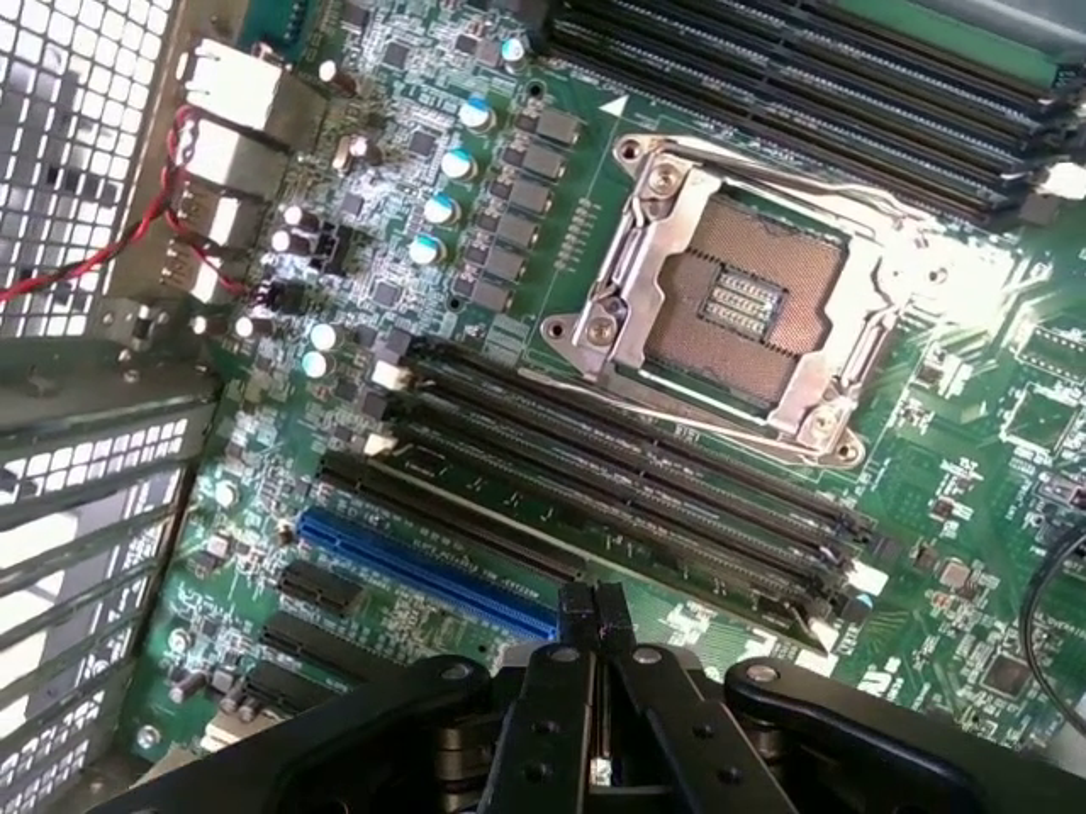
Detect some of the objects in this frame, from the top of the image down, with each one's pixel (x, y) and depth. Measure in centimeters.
- black cable: [184, 234]; 19.6 cm
- black cable: [121, 243]; 17.2 cm
- green motherboard: [969, 421]; 19.0 cm
- black cable: [1069, 543]; 17.2 cm

